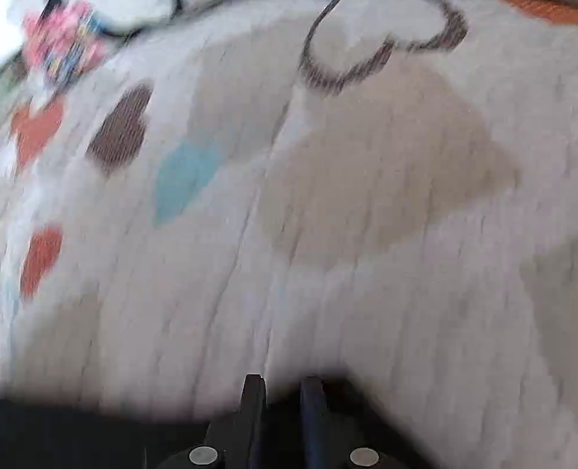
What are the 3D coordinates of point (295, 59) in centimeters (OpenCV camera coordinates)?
(0.4, -10.8, 20.4)

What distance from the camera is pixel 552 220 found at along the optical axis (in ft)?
0.356

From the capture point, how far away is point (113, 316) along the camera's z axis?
0.178 metres

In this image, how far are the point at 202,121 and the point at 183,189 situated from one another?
0.050 m

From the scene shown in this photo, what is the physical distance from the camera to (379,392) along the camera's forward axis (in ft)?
0.353

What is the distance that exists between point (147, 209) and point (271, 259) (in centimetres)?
9.5

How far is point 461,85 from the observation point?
149mm

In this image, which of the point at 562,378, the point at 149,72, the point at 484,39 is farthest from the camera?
the point at 149,72

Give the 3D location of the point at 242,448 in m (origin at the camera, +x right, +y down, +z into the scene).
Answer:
(-0.011, 0.051, 0.076)

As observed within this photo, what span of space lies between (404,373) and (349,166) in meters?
0.088

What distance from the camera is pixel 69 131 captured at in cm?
28.8

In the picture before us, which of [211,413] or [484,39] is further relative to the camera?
[484,39]

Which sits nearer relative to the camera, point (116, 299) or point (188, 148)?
point (116, 299)

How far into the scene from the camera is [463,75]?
0.152 metres

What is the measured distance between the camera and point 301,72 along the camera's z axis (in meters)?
0.196

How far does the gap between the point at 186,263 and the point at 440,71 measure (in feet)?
0.521

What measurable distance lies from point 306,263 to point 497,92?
0.398ft

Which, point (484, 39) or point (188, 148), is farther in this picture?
point (188, 148)

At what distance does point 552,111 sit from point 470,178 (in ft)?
0.200

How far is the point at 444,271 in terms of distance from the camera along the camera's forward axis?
117 millimetres

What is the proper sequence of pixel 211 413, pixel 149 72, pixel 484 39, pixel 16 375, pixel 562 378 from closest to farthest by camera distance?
pixel 562 378, pixel 211 413, pixel 484 39, pixel 16 375, pixel 149 72

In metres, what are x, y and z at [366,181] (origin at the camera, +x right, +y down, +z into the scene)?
(0.032, -0.022, 0.146)

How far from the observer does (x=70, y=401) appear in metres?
0.164
